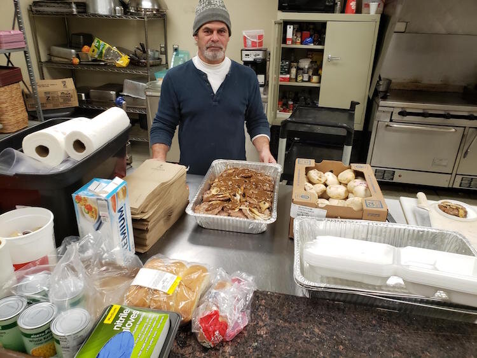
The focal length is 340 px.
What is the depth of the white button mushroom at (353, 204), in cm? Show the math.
Edges: (345, 203), (362, 203)
Actual span ≈ 5.8 cm
Apparent span = 362 - 345 = 17 px
Depth = focal length × actual span / apparent span = 340 × 5.8 / 17 = 116.0 cm
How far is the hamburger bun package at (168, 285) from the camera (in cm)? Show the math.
Edges: (135, 275), (201, 296)
Actual span ≈ 16.4 cm
Apparent span = √((201 - 135)² + (296 - 275)²) = 69 px
Depth = focal length × actual span / apparent span = 340 × 16.4 / 69 = 80.8 cm
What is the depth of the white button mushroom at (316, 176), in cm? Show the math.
Edges: (306, 176), (325, 176)
Actual span ≈ 7.3 cm
Apparent span = 325 - 306 = 19 px
Depth = focal length × actual span / apparent span = 340 × 7.3 / 19 = 130.6 cm
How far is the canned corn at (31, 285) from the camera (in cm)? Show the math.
Edges: (11, 291), (48, 291)
Actual span ≈ 7.7 cm
Apparent span = 48 - 11 = 37 px
Depth = focal length × actual span / apparent span = 340 × 7.7 / 37 = 70.8 cm
